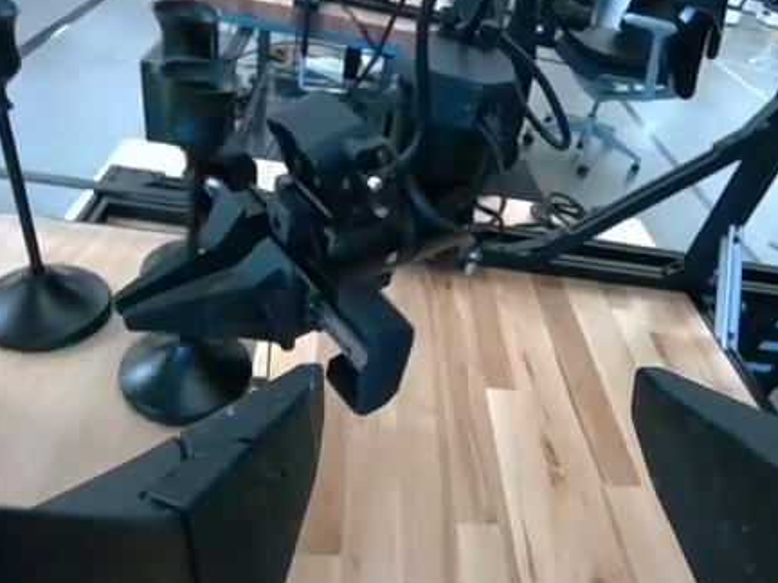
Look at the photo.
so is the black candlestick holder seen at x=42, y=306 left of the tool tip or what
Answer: yes
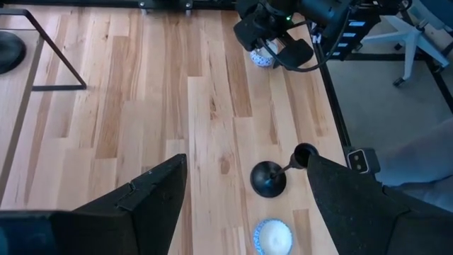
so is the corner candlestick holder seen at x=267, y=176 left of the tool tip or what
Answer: no
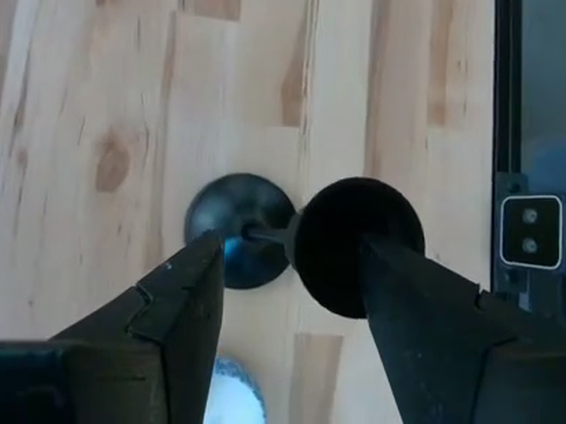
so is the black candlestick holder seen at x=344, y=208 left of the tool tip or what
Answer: no
